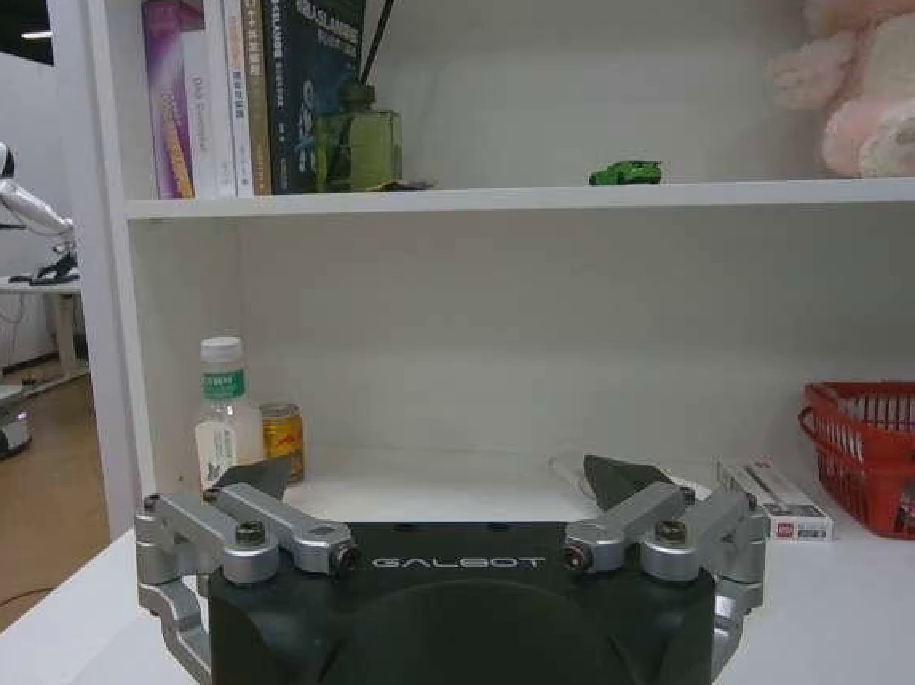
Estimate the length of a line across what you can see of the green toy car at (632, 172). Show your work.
Physical size ≈ 7.3 cm
Edge pixels: (589, 174), (661, 171)
Size in pixels = √((661 − 589)² + (174 − 171)²) = 72 px
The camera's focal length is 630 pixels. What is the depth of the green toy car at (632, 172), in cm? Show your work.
Depth = focal length × physical size ÷ size in pixels = 630 × 7.3 ÷ 72 = 63.9 cm
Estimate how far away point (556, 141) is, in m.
0.763
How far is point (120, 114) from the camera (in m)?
0.620
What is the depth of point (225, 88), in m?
0.640
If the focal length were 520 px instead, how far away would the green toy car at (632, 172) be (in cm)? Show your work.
Depth = focal length × physical size ÷ size in pixels = 520 × 7.3 ÷ 72 = 52.7 cm
